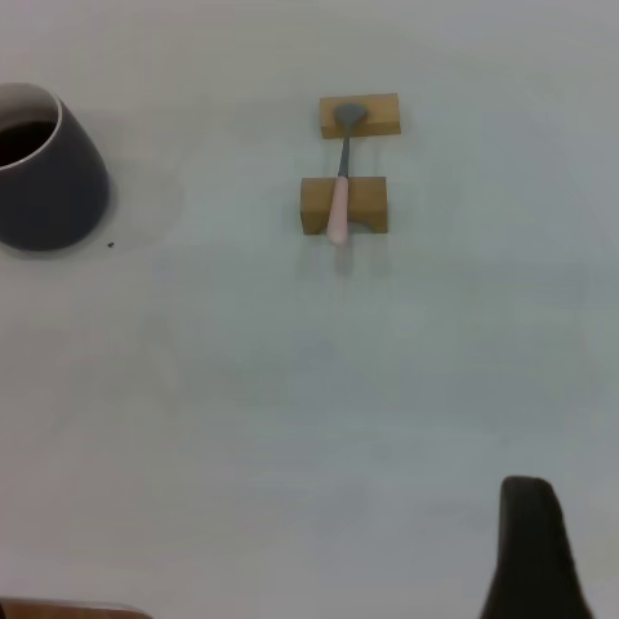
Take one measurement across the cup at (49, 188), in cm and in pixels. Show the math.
Actual size ~ 9.9 cm
Opposite edges: (49, 93), (49, 250)
Size in pixels = 250 - 93 = 157 px
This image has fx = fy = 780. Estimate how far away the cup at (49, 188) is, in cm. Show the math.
Distance = focal length * actual size / size in pixels = 780 * 9.9 / 157 = 49.2 cm
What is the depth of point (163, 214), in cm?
52.8
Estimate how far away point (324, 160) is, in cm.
54.9
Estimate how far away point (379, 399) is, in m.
0.461
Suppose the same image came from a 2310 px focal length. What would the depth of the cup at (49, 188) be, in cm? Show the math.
Distance = focal length * actual size / size in pixels = 2310 * 9.9 / 157 = 145.7 cm
